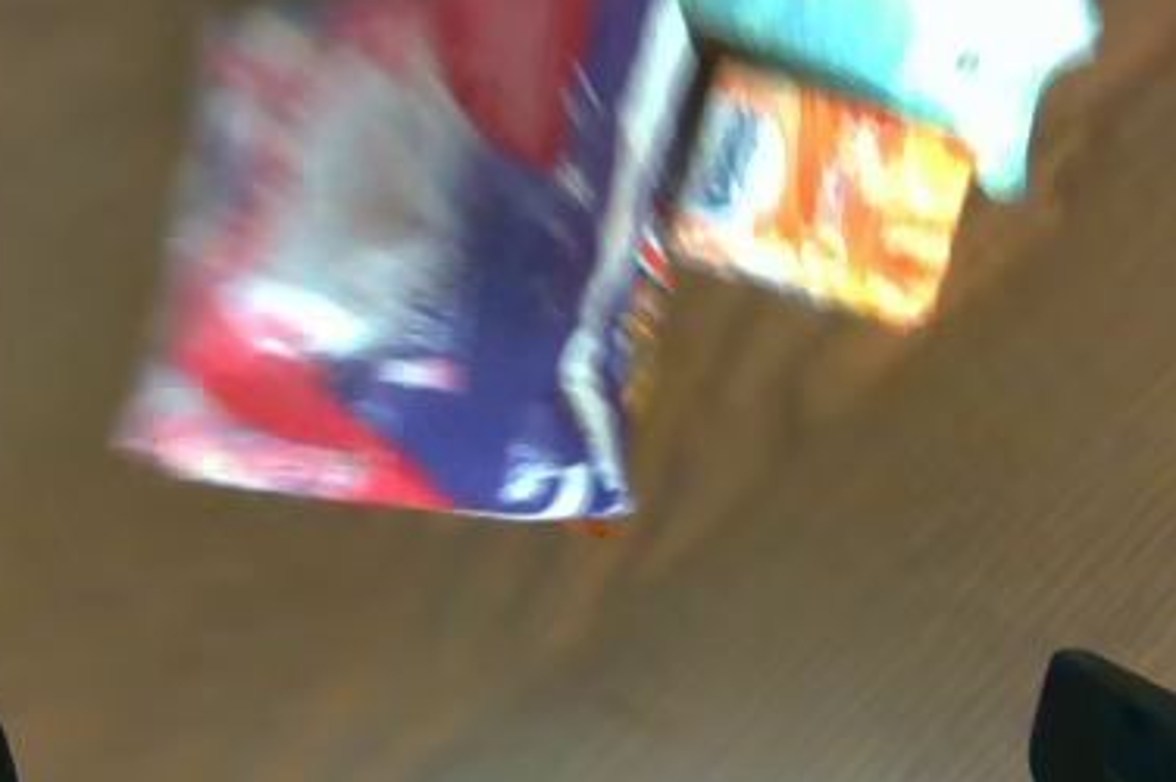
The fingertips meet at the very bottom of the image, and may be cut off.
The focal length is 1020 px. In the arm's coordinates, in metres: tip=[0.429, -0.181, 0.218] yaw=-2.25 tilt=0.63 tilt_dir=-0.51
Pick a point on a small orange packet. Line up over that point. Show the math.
Small orange packet: pixel (827, 182)
Going straight down, the gripper lands at: (588, 648)
Error right in the picture ≈ 0.073 m
Error up in the picture ≈ 0.136 m
Picture right, in the arm's axes = (cos(yaw), sin(yaw)) = (cos(-2.25), sin(-2.25)) = (-0.628, -0.778)
Picture up, in the arm's axes = (-sin(yaw), cos(yaw)) = (0.778, -0.628)
Move = error right × picture right + error up × picture up = 0.073 × (-0.628, -0.778) + 0.136 × (0.778, -0.628) = (0.060, -0.142) m
New position = tip + move = (0.429, -0.181) + (0.060, -0.142) = (0.489, -0.323) m
Length of the move = √(0.060² + (-0.142)²) = 0.154 m
Lined up before the move (within 0.02 m)? 0.154 ≥ 0.02, so no
